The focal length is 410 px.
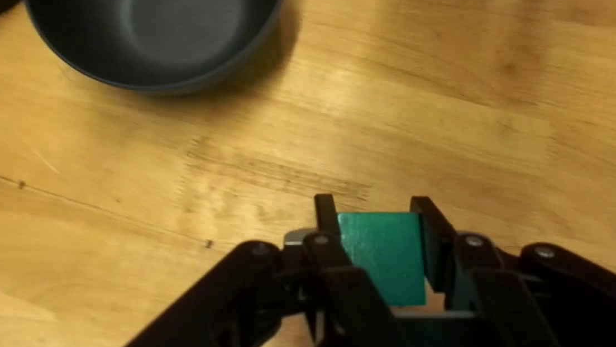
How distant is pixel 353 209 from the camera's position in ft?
0.954

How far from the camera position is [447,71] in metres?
0.301

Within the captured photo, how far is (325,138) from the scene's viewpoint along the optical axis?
0.300 m

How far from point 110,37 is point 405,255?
0.273 metres

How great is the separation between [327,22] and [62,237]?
256 millimetres

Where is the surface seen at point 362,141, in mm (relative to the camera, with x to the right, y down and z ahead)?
(39, -24, 298)

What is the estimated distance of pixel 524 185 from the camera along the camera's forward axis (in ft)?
0.939

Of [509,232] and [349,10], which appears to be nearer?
[509,232]

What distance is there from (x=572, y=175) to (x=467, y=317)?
23.9cm

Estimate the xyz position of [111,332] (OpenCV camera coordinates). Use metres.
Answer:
(-0.138, 0.112, 0.288)

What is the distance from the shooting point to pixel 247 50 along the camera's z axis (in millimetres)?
243

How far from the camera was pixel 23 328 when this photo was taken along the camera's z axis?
29.3 centimetres

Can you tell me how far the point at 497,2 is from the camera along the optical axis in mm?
307

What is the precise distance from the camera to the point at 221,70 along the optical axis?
24.4cm

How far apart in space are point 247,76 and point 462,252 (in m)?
0.231

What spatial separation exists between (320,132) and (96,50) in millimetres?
168

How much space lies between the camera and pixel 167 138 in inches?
12.09

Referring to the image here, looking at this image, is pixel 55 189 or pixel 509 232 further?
pixel 55 189

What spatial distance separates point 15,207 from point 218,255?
0.161 m

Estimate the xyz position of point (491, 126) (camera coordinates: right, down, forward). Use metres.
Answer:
(0.130, -0.033, 0.294)
